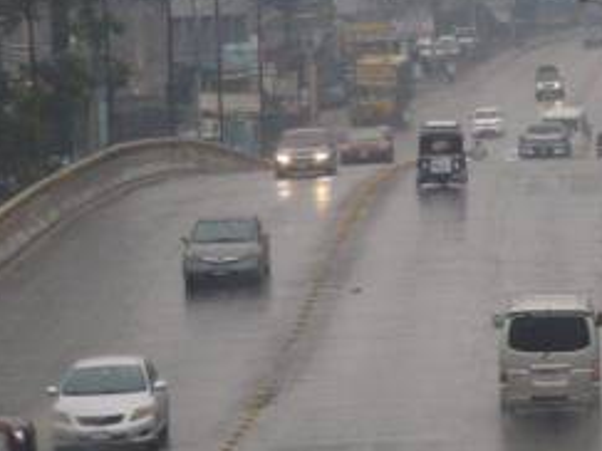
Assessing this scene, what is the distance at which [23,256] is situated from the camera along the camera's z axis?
2986 inches

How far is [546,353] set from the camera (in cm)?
5061

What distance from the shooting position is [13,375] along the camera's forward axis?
56885 mm

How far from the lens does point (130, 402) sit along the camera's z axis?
47513mm

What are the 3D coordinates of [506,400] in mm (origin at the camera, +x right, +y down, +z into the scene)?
(3333, 2830, 50700)

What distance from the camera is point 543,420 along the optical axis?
1982 inches

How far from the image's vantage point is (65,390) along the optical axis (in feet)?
158

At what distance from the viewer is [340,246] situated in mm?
76069

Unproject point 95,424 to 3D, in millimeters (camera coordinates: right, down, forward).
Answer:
(-3102, 3009, 47297)

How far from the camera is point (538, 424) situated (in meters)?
49.7

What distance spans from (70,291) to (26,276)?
3115 mm

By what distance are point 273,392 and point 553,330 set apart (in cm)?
564

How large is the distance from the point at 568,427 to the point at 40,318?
18.5 m

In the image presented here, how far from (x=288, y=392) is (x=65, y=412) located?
7.09 m

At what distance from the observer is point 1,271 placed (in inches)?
2870

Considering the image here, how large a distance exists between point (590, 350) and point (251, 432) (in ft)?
19.0

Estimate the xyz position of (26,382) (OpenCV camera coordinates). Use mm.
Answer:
(-4886, 2796, 55750)
